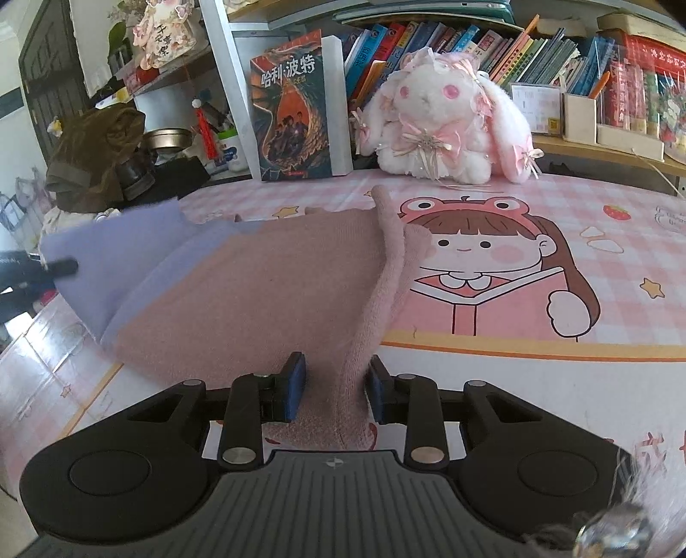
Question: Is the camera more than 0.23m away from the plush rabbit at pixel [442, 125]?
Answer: yes

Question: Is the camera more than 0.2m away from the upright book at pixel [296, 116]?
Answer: yes

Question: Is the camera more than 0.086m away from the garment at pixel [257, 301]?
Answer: yes

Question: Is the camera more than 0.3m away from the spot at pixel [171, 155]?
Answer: yes

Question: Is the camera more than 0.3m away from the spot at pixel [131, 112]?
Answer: yes

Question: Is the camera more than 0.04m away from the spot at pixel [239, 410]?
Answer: yes

